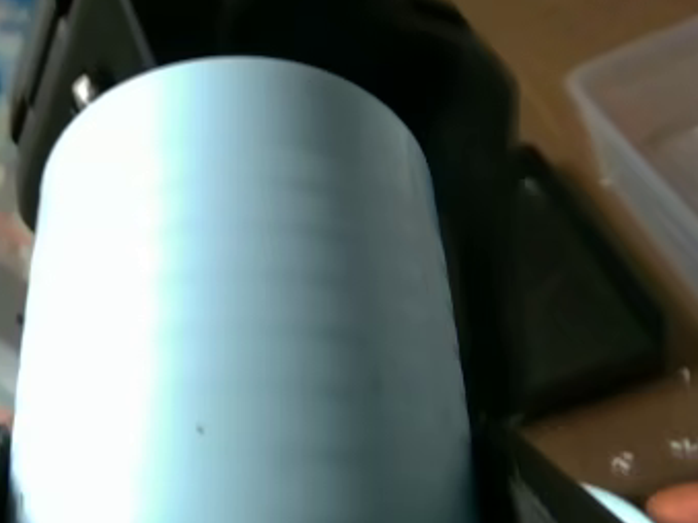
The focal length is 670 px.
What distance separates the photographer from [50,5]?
128mm

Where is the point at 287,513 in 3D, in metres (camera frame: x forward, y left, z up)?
(0.069, 0.007, -0.026)

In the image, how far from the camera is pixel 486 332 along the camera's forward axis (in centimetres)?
13.0

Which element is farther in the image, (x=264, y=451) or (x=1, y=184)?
(x=1, y=184)

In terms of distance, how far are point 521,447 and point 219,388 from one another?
1.60 inches

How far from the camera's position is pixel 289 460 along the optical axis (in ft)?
0.23

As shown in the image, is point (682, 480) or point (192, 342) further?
point (682, 480)

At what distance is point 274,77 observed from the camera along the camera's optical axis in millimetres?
92

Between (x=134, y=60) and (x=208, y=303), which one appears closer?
(x=208, y=303)

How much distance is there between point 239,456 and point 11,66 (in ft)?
3.06

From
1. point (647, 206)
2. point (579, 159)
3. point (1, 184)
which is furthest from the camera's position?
point (1, 184)

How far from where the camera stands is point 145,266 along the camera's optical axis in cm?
7.9

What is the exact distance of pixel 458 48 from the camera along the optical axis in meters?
0.15

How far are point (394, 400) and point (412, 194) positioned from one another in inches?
1.30

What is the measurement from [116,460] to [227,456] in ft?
0.04

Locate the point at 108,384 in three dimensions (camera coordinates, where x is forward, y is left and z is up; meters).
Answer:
(0.073, 0.027, -0.014)

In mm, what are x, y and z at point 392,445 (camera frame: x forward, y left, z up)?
(79, -5, -21)

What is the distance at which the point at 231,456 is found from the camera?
6.9 centimetres

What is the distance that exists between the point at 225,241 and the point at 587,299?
503 millimetres

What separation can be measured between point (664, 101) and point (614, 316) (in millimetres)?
215

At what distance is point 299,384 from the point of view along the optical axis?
7.5cm

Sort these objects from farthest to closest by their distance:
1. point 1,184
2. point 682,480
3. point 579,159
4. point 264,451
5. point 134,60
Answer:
point 1,184 → point 579,159 → point 682,480 → point 134,60 → point 264,451

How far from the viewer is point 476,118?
144 mm
